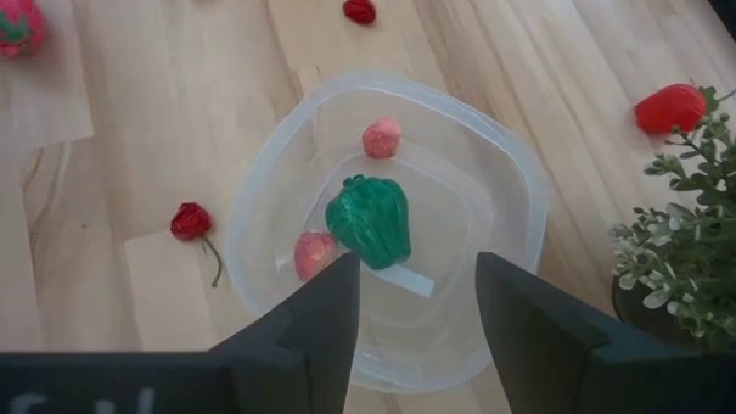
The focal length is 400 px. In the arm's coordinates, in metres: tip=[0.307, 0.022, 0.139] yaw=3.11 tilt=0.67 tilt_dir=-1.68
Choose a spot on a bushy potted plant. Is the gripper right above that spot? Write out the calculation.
Bushy potted plant: pixel (712, 219)
Where the gripper would land: (388, 298)
Gap right in the image ~ 0.124 m
Gap up in the image ~ 0.026 m
Image right, in the arm's axes = (cos(yaw), sin(yaw)) = (cos(3.11), sin(3.11)) = (-1.000, 0.032)
Image up, in the arm's axes = (-sin(yaw), cos(yaw)) = (-0.032, -1.000)
Move = gap right * image right + gap up * image up = 0.124 * (-1.000, 0.032) + 0.026 * (-0.032, -1.000) = (-0.125, -0.022) m
New position = tip + move = (0.307, 0.022) + (-0.125, -0.022) = (0.182, 0.000) m
Length of the move = sqrt((-0.125)**2 + (-0.022)**2) = 0.127 m
Lined up (within 0.02 m)? 0.127 >= 0.02, so no
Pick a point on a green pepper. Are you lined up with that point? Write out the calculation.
Green pepper: pixel (368, 222)
Where the gripper would land: (388, 298)
Gap right in the image ~ -0.014 m
Gap up in the image ~ 0.039 m
Image right, in the arm's axes = (cos(yaw), sin(yaw)) = (cos(3.11), sin(3.11)) = (-1.000, 0.032)
Image up, in the arm's axes = (-sin(yaw), cos(yaw)) = (-0.032, -1.000)
Move = gap right * image right + gap up * image up = -0.014 * (-1.000, 0.032) + 0.039 * (-0.032, -1.000) = (0.013, -0.039) m
New position = tip + move = (0.307, 0.022) + (0.013, -0.039) = (0.320, -0.017) m
Length of the move = sqrt(0.013**2 + (-0.039)**2) = 0.041 m
Lined up (within 0.02 m)? 0.041 >= 0.02, so no
